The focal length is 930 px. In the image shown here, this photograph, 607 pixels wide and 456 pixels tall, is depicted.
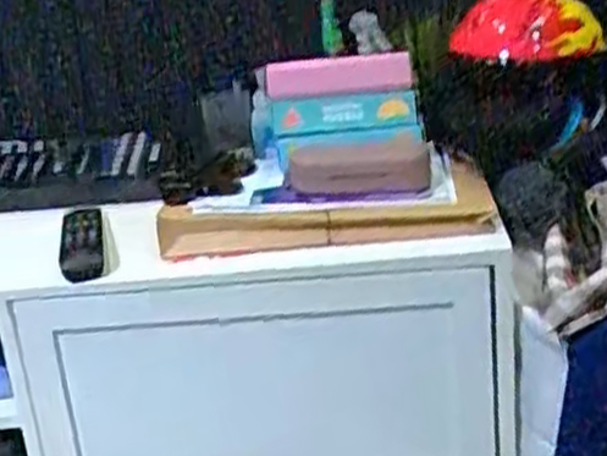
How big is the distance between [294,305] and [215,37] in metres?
0.328

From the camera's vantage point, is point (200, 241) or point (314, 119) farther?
point (314, 119)

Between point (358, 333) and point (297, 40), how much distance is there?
396 mm

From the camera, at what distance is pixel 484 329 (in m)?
1.063

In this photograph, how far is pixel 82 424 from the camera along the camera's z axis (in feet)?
3.817

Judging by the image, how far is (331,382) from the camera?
1.107 m

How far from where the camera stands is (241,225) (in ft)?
3.493

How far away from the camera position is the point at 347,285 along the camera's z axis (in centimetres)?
107.2

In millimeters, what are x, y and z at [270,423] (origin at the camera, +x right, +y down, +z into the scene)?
(-40, 239, 1142)

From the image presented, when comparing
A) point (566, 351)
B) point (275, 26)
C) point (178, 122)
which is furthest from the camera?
point (178, 122)

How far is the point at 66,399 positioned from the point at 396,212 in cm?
46.5

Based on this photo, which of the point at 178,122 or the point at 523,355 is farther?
the point at 178,122

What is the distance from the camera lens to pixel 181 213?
1069 millimetres

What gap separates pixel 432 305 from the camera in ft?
3.472

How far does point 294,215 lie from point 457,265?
19.2 cm

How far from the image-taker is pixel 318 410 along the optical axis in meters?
1.124

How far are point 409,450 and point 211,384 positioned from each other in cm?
25.2

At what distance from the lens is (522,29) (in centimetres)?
114.3

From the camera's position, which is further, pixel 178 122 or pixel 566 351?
pixel 178 122

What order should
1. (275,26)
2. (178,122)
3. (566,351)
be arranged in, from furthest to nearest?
(178,122) > (275,26) > (566,351)

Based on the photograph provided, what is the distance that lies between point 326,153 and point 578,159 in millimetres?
299

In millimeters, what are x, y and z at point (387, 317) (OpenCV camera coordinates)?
(97, 102, 1070)

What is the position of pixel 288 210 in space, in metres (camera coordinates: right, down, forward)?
(-0.017, -0.020, 1.073)
